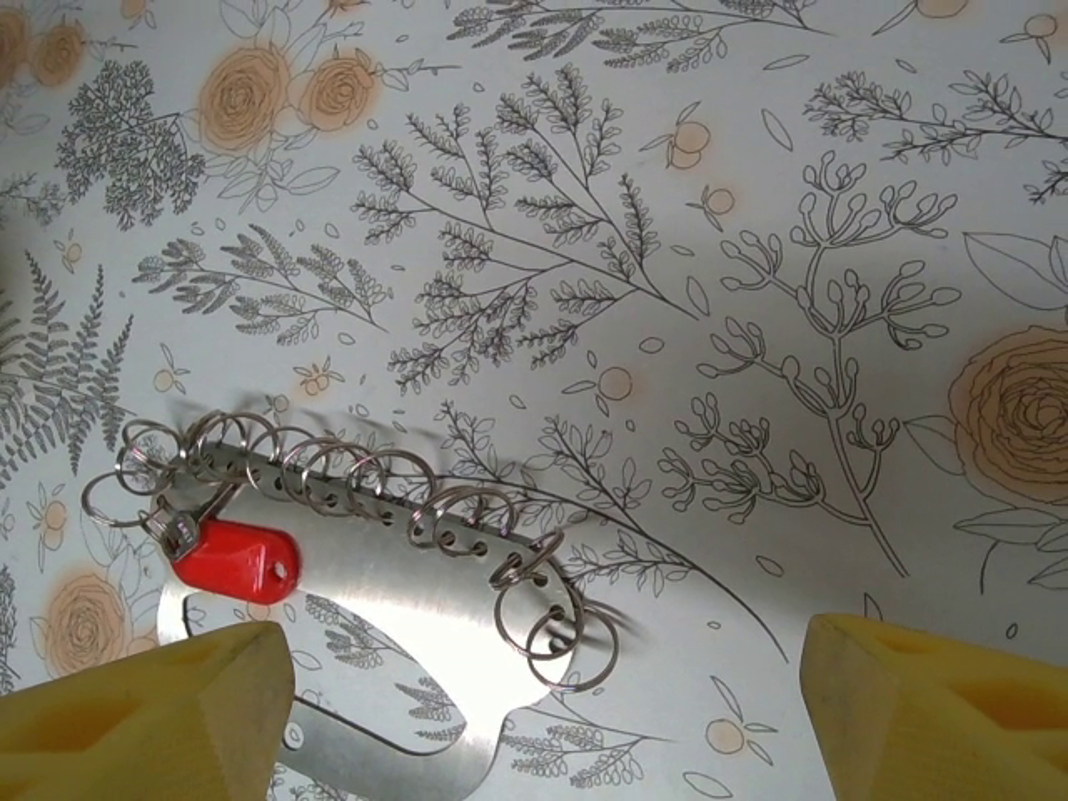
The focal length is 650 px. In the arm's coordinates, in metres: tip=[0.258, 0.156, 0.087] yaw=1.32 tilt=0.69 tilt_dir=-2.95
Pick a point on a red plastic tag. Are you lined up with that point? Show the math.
Red plastic tag: pixel (246, 563)
Spot straight below the gripper: (644, 588)
Offset right in the picture ≈ -0.120 m
Offset up in the picture ≈ 0.006 m
Picture right, in the arm's axes = (cos(yaw), sin(yaw)) = (cos(1.32), sin(1.32)) = (0.248, 0.969)
Picture up, in the arm's axes = (-sin(yaw), cos(yaw)) = (-0.969, 0.248)
Move = offset right × picture right + offset up × picture up = -0.120 × (0.248, 0.969) + 0.006 × (-0.969, 0.248) = (-0.036, -0.115) m
New position = tip + move = (0.258, 0.156) + (-0.036, -0.115) = (0.222, 0.041) m
Length of the move = √((-0.036)² + (-0.115)²) = 0.121 m
Lined up (within 0.02 m)? 0.121 ≥ 0.02, so no
